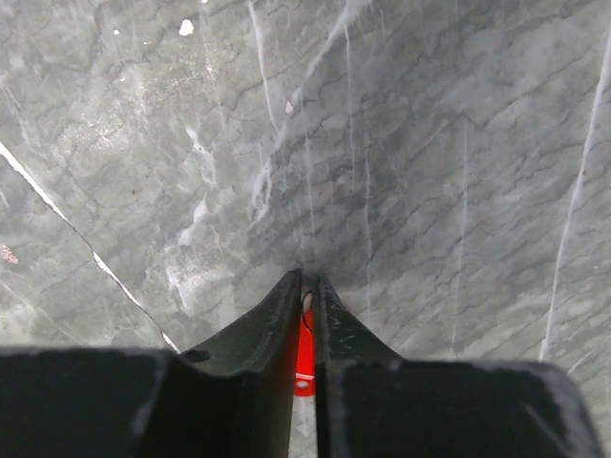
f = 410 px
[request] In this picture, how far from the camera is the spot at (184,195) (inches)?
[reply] 5.4 inches
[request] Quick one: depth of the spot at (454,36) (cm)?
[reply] 11.9 centimeters
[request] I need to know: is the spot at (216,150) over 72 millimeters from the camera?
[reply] yes
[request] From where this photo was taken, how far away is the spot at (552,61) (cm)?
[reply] 12.2 centimeters
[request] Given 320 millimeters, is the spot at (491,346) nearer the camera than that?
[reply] yes
